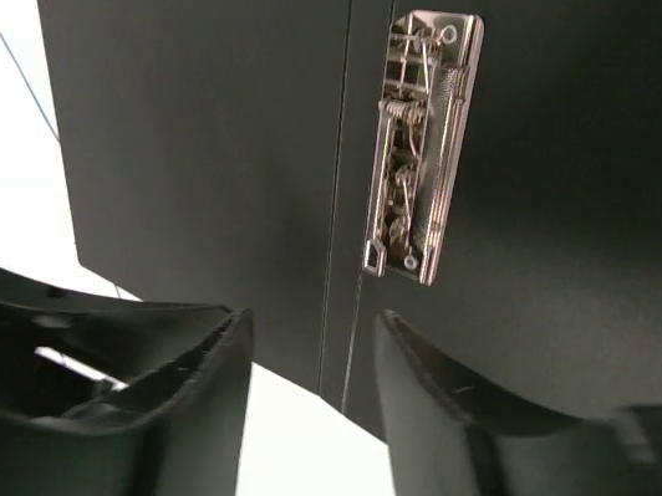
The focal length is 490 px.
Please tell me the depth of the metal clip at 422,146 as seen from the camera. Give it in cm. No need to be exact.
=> 18 centimetres.
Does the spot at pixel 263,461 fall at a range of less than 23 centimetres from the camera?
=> No.
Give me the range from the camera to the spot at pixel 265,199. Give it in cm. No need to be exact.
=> 26 centimetres.
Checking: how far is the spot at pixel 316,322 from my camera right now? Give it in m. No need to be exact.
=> 0.26 metres.
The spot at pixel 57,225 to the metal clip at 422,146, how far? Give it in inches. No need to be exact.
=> 18 inches.
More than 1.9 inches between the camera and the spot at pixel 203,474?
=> Yes.
